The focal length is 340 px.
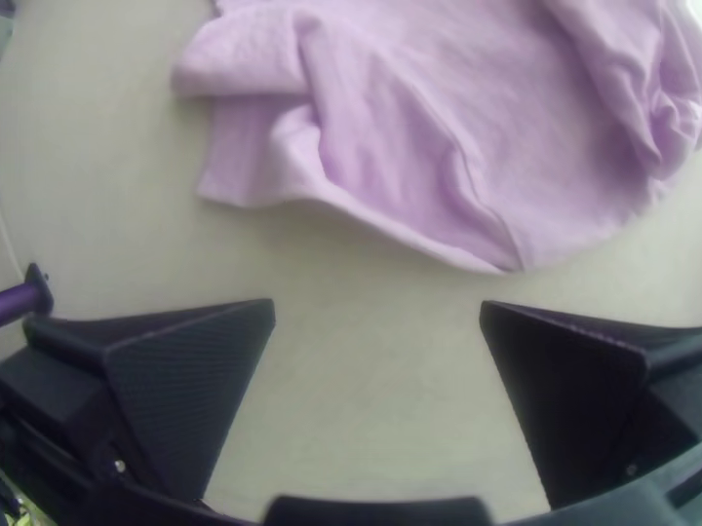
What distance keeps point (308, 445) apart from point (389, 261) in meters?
0.137

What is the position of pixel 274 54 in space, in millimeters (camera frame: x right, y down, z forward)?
(-34, -86, 118)

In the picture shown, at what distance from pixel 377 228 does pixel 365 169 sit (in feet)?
0.094

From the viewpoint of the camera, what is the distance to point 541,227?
0.139 m

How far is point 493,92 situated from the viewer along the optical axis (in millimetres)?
134

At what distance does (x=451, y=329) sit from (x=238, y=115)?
15.5cm

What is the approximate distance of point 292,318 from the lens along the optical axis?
0.573ft

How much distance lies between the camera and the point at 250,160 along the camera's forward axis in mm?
156

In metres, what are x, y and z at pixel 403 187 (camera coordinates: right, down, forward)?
(0.024, -0.035, 0.151)

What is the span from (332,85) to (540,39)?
11.2 centimetres

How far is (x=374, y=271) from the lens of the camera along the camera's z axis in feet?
0.534

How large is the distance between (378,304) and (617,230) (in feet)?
0.457

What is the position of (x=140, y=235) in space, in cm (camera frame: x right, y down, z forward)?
(-12.9, -1.3, 17.5)

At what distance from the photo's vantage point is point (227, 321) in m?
0.079

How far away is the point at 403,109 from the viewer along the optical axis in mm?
142

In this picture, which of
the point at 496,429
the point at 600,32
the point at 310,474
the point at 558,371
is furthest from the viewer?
the point at 310,474

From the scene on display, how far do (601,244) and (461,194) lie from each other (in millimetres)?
88

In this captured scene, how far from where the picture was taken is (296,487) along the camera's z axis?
21.4 centimetres

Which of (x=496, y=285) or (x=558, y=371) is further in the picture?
(x=496, y=285)

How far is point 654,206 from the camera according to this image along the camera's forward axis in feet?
0.442

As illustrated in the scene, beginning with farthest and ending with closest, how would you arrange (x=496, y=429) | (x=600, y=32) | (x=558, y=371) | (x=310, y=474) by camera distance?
(x=310, y=474)
(x=496, y=429)
(x=600, y=32)
(x=558, y=371)

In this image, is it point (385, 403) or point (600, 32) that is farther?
point (385, 403)

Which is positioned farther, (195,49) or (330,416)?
(330,416)
